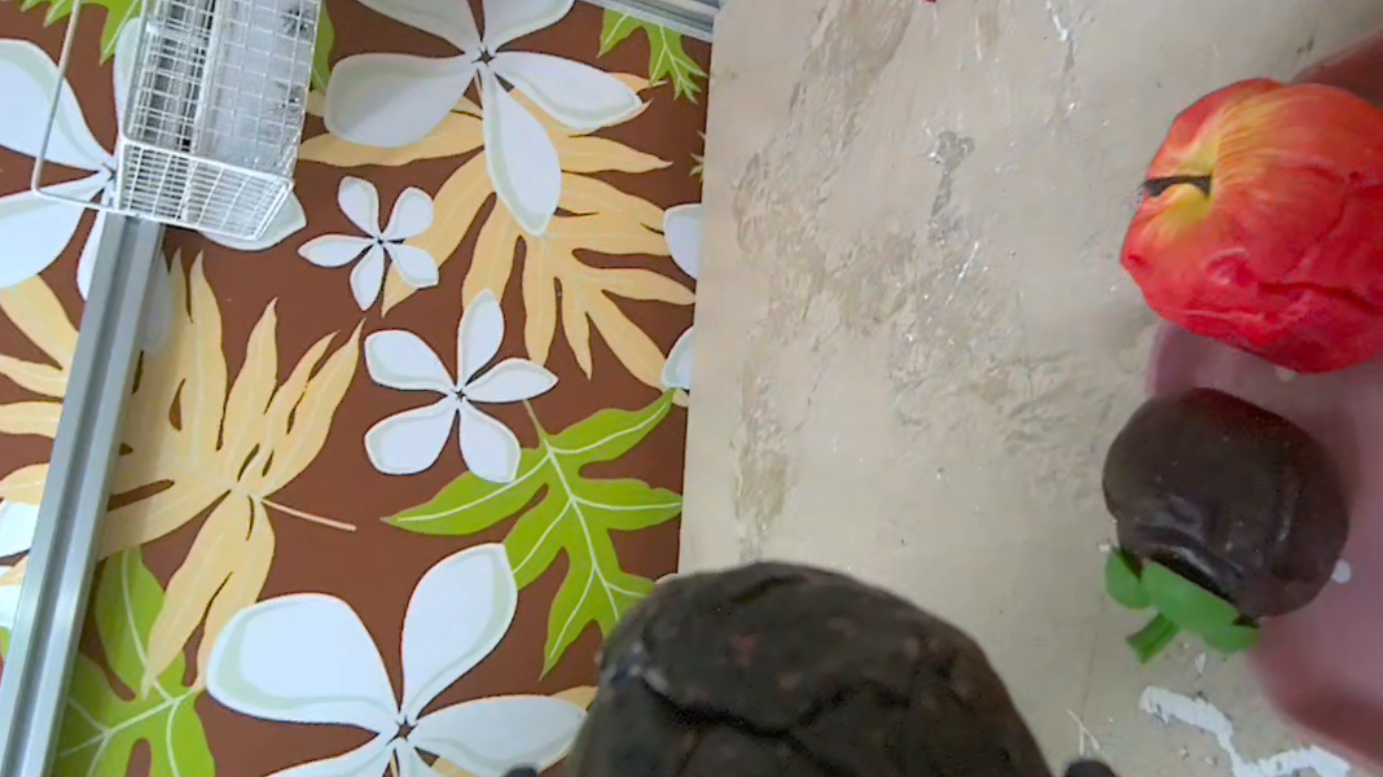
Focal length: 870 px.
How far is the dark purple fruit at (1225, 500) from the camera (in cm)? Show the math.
Real span ≈ 4.6 cm
Edge pixels: (1186, 578), (1271, 411)
Span in the image = √((1271 − 1186)² + (578 − 411)²) = 187 px
Distance from the camera = focal length × real span / span in the image = 870 × 4.6 / 187 = 21.4 cm
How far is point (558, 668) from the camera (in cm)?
70.2
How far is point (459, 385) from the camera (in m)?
0.699
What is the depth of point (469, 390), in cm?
70.3
